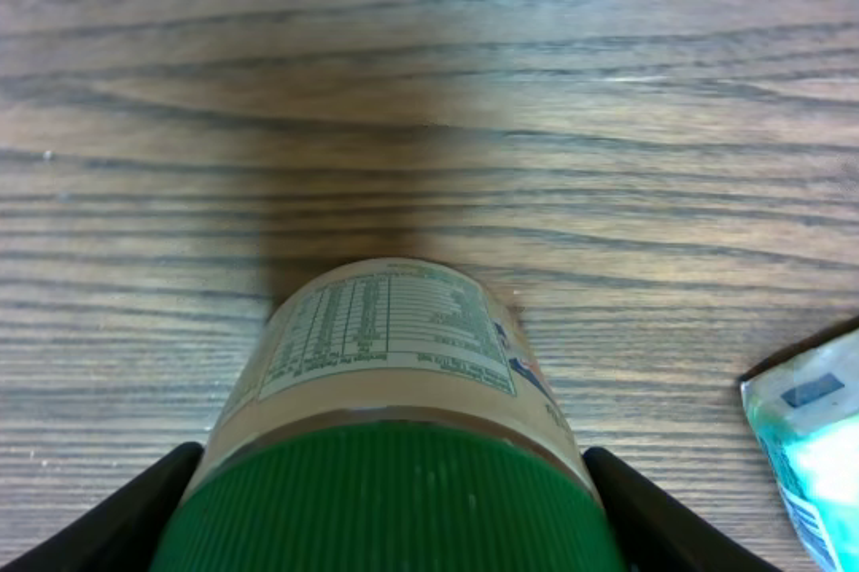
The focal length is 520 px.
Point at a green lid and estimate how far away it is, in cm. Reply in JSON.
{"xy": [392, 494], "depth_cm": 5.9}
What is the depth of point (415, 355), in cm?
8.1
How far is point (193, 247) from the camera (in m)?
0.118
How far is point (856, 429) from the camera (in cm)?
11.4
